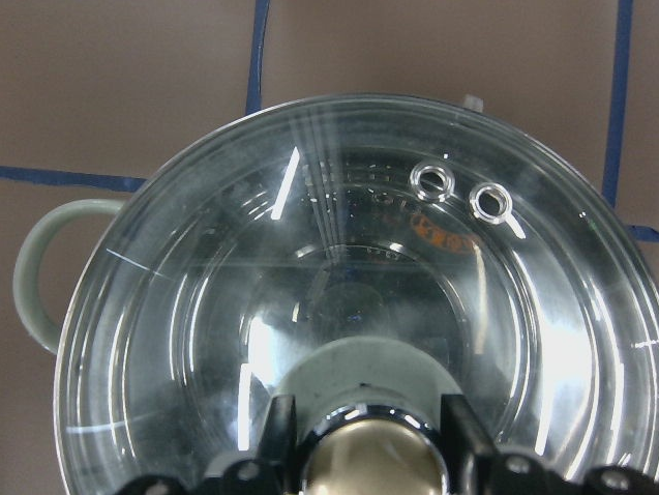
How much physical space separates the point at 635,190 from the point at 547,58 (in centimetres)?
10.5

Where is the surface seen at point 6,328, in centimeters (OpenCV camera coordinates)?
(-22.1, 5.6, 33.0)

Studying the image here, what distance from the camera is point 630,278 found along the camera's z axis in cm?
18.1

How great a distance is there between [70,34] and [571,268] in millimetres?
339

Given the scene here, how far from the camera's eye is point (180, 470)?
0.744ft

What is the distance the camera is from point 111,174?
0.33 meters

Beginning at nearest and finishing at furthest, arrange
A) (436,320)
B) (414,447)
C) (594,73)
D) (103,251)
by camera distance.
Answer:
(414,447) < (103,251) < (436,320) < (594,73)

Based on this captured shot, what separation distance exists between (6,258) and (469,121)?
1.031 feet

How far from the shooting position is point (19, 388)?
1.084 ft

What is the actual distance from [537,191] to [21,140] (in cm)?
32.5

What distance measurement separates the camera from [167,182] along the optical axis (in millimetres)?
190

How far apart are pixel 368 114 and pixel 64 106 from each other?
0.792ft

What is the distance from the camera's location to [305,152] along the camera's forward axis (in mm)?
205

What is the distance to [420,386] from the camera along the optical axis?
15.7 centimetres

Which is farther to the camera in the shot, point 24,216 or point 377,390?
point 24,216

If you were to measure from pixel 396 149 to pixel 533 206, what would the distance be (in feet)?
0.21

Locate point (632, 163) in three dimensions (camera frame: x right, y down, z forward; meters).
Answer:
(0.202, -0.056, 0.318)

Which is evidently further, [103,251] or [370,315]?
[370,315]

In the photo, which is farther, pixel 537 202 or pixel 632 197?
pixel 632 197

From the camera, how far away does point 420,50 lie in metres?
0.32

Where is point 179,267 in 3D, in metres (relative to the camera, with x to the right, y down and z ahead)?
(-0.071, 0.010, 0.228)

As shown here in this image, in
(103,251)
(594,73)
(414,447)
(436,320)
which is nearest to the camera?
(414,447)

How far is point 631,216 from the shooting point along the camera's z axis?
319 mm
